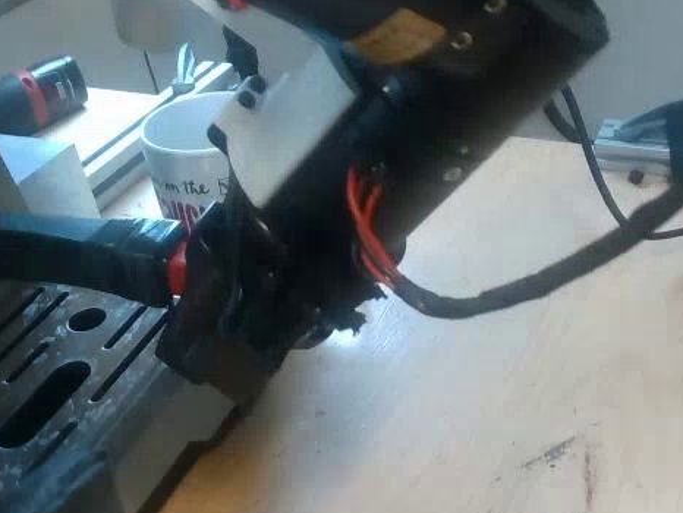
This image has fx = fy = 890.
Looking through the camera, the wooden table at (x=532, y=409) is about 44.2 cm away.
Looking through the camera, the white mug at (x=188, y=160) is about 51.0 cm away.
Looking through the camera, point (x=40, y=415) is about 40.9 cm away.
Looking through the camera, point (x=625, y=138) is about 60.1 cm away.
